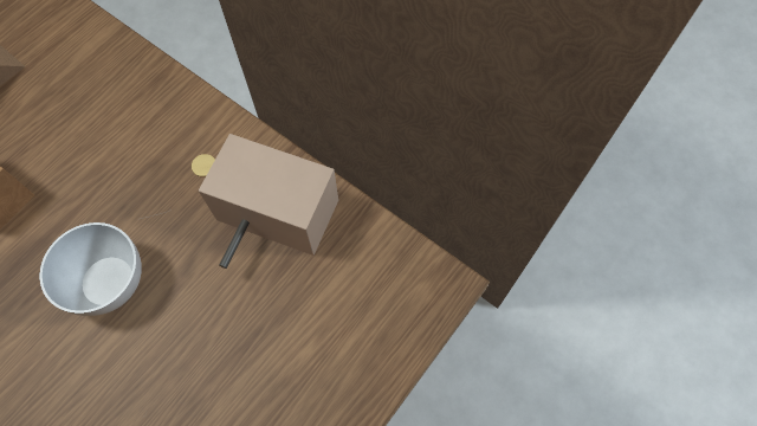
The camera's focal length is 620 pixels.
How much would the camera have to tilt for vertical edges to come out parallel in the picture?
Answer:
~66 deg
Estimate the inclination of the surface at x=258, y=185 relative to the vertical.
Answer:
~90 deg
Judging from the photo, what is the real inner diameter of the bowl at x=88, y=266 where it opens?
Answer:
~7.9 cm
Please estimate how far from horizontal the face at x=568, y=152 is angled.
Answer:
~90 deg
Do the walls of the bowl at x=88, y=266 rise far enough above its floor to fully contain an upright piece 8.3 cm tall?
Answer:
no
